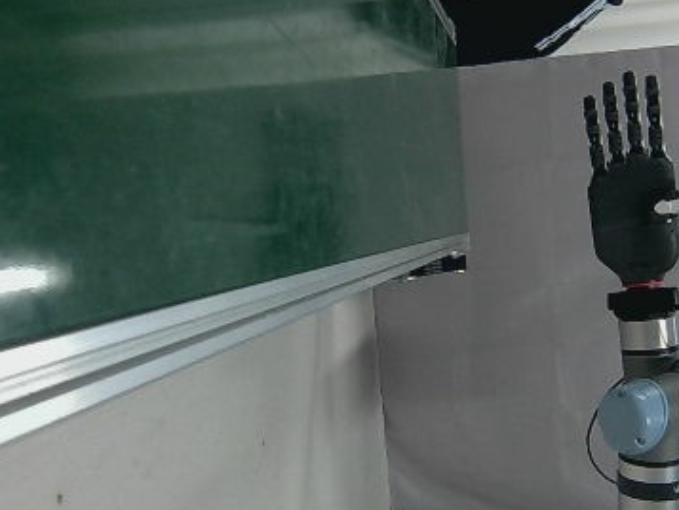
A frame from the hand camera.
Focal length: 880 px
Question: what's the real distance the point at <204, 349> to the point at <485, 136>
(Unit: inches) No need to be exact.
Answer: approx. 47 inches

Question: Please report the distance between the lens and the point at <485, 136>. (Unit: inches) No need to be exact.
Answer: approx. 56 inches

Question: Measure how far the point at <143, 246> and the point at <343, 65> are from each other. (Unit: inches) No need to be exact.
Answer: approx. 11 inches

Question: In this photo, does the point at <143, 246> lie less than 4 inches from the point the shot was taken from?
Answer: no

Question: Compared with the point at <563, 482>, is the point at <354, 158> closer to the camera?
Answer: yes

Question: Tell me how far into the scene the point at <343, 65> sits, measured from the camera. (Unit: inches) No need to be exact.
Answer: approx. 19 inches

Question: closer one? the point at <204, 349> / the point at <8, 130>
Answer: the point at <8, 130>

